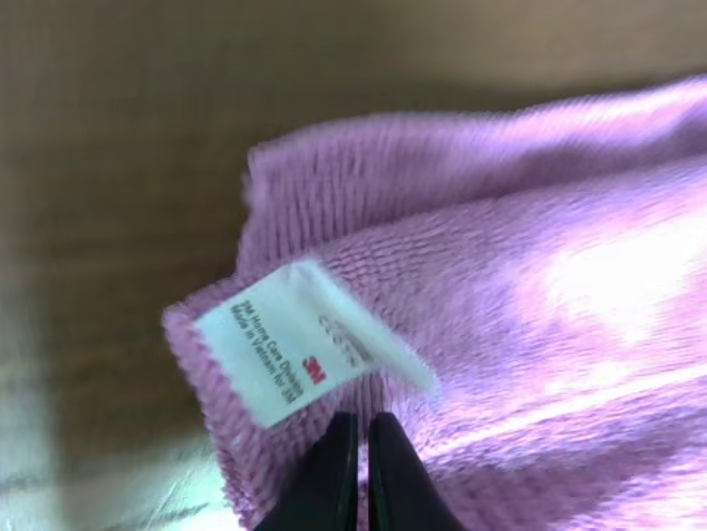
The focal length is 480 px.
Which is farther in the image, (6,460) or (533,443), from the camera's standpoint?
(533,443)

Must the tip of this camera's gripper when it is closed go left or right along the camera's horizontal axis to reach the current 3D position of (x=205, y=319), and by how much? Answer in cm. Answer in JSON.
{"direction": "left", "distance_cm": 2.6}

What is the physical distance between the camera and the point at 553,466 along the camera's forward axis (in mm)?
121

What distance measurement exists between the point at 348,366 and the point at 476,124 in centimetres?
6.1

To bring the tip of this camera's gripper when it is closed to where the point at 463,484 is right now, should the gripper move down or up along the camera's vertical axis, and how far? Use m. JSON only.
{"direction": "down", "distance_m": 0.018}

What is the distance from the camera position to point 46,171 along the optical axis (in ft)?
0.278

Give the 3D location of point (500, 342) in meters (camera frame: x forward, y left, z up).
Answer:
(0.109, -0.034, -0.018)

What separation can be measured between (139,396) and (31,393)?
1.8cm

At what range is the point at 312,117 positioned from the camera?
9.8 cm

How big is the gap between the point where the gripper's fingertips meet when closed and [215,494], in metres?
0.034

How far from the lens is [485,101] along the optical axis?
4.35 inches

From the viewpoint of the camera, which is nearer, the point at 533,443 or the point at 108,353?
the point at 108,353

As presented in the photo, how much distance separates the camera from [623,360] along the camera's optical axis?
125mm

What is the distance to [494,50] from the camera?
0.110 meters

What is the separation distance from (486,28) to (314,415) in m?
0.092

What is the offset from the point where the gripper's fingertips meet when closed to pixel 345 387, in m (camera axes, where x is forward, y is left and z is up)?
(-0.008, 0.002, 0.012)

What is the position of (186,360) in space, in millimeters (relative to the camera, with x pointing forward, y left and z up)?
(84, 29, -17)

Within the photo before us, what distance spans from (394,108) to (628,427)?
10.5 centimetres

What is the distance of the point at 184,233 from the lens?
0.306ft

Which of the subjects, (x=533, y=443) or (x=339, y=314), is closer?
(x=339, y=314)

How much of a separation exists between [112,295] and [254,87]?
48 millimetres

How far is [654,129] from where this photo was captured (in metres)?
0.124

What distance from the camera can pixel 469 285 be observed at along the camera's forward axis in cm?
10.4

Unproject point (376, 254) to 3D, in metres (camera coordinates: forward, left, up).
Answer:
(0.097, -0.005, 0.002)

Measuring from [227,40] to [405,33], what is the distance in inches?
1.48
